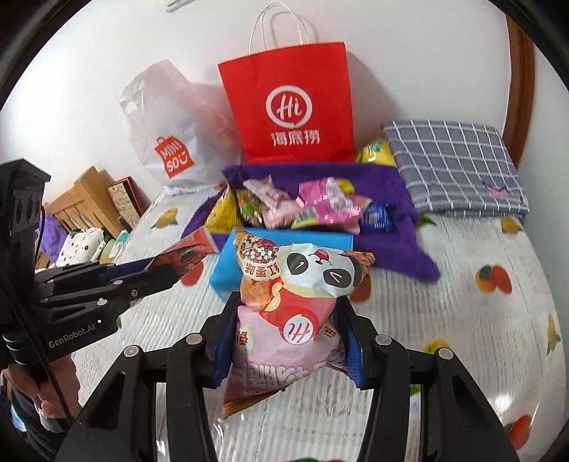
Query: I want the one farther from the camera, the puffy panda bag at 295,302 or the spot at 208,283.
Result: The more distant is the spot at 208,283.
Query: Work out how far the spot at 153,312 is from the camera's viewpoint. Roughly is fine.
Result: Somewhere near 28 cm.
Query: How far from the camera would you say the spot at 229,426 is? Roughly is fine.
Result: About 17 cm.
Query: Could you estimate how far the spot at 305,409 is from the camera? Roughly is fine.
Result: About 17 cm from the camera.
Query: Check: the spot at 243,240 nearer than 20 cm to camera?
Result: yes
